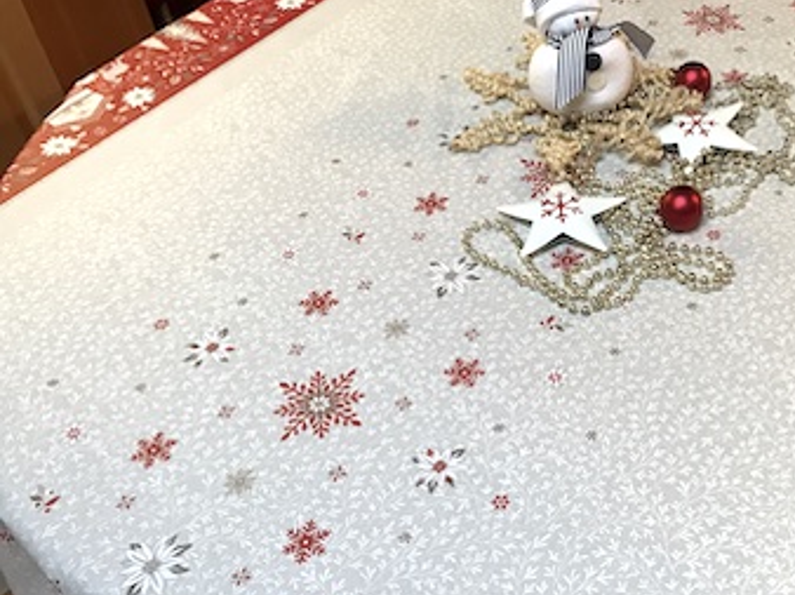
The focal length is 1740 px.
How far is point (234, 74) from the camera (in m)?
1.58
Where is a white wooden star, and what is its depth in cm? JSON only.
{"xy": [560, 217], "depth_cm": 141.1}
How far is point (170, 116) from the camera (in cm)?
153.6
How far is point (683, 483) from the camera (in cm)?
124.1
